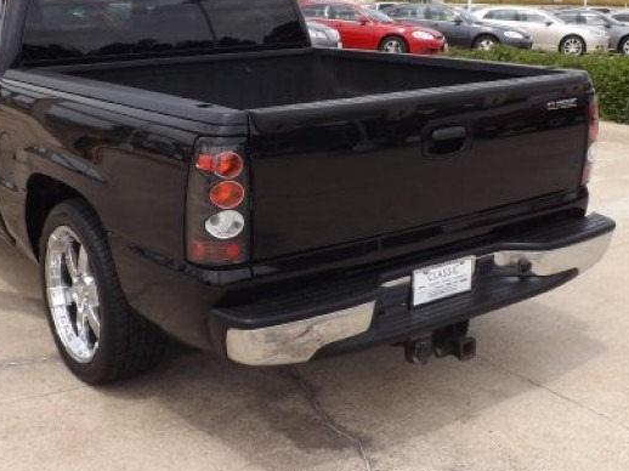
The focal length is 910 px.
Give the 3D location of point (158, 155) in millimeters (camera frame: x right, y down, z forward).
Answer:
(-559, -285, 3229)

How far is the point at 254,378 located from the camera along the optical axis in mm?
4311

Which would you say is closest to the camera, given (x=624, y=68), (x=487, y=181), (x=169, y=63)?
(x=487, y=181)

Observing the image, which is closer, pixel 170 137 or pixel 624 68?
pixel 170 137

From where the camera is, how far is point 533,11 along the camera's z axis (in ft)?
93.9

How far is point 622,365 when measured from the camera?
458cm

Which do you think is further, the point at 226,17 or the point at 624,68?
the point at 624,68

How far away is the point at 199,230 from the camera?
10.2 ft

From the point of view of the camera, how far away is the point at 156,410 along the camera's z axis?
395 cm

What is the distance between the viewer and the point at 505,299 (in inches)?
151

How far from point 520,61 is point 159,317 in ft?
37.9

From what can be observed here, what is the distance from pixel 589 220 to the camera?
4.37 m

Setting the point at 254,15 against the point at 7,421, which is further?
the point at 254,15

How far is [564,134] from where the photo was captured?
4.13m

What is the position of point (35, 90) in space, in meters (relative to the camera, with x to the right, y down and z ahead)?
(-1.25, -0.65, 4.03)

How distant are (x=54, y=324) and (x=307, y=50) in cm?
224

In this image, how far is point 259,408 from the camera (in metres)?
4.01

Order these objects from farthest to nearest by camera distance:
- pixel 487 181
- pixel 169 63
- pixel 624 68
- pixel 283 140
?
pixel 624 68, pixel 169 63, pixel 487 181, pixel 283 140

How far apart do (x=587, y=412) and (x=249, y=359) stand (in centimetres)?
172

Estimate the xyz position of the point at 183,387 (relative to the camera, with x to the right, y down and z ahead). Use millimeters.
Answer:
(-596, 691, 4170)

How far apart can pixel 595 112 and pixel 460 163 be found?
996 millimetres

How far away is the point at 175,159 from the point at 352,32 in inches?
894

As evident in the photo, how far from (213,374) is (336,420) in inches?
27.5
